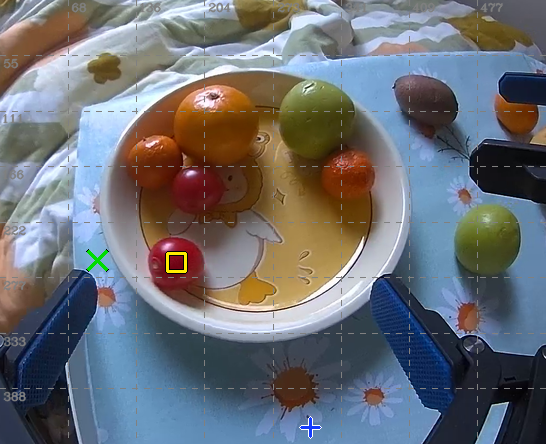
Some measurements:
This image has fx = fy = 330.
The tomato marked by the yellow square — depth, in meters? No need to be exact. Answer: 0.17 m
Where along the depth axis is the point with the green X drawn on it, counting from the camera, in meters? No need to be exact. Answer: 0.20 m
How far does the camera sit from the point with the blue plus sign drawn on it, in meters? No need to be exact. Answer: 0.17 m
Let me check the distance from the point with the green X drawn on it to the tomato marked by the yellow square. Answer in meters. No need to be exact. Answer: 0.07 m
